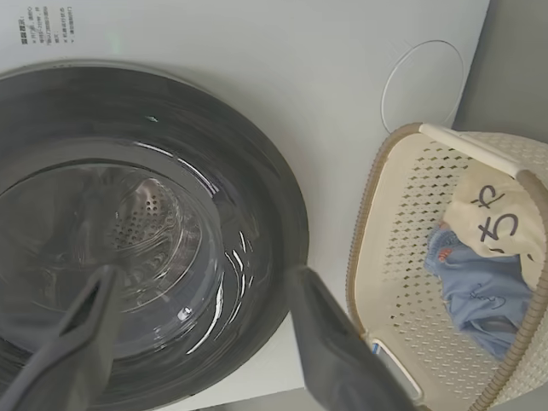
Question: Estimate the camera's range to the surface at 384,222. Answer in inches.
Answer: Around 22.4 inches

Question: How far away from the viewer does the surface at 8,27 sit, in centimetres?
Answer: Around 33.5 centimetres

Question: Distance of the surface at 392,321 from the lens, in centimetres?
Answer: Around 59.5 centimetres

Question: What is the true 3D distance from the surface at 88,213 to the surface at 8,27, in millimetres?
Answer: Around 213 millimetres

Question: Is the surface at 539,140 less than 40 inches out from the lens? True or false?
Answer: True

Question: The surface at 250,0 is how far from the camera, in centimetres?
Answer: Around 40.9 centimetres

